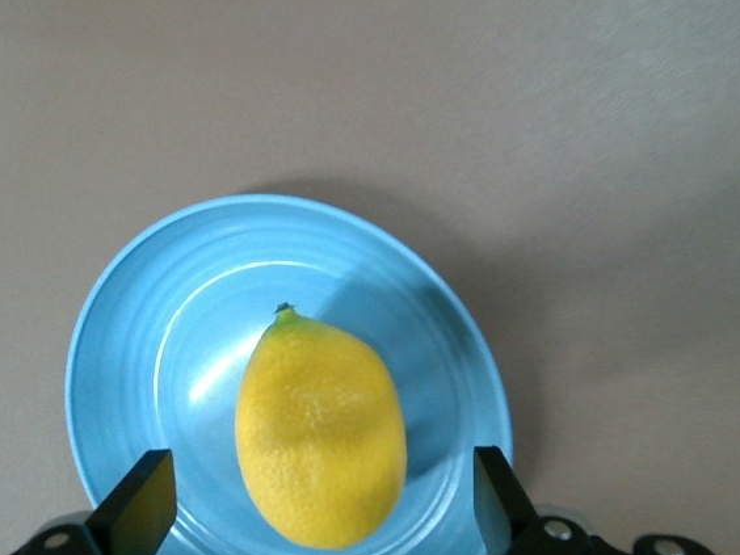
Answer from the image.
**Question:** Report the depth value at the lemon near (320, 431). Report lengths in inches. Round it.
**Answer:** 6 in

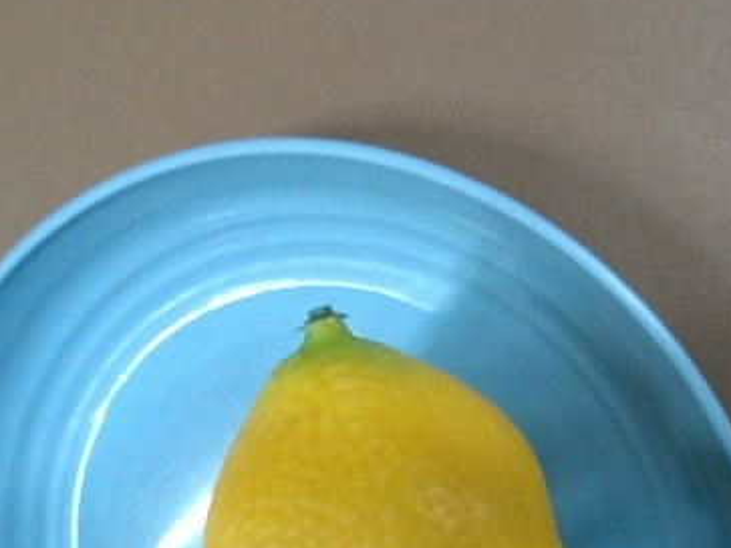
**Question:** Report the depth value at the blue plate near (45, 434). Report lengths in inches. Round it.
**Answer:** 7 in

